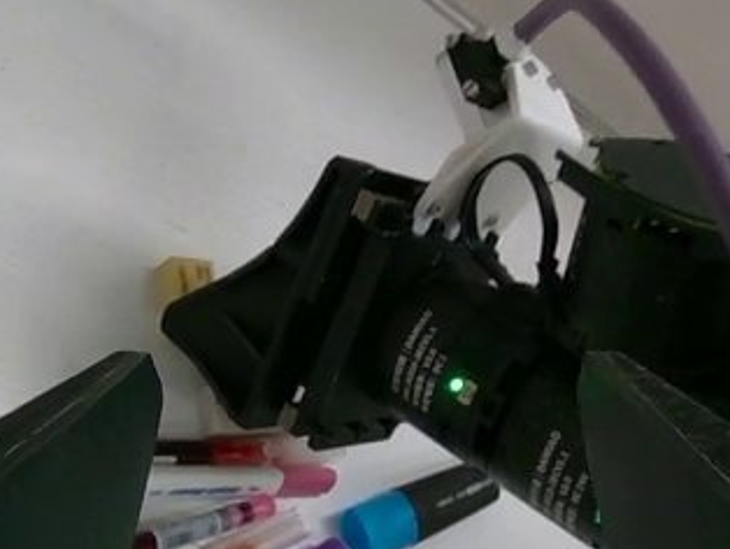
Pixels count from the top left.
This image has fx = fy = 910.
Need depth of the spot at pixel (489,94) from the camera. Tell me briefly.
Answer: 294 mm or so.
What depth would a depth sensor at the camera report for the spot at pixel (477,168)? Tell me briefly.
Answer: Maybe 295 mm.
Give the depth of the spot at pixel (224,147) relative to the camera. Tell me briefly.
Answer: Estimated at 447 mm.
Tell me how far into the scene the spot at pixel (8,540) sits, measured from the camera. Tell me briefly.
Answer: Maybe 96 mm.
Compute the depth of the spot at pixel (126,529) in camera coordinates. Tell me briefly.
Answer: Close to 137 mm.
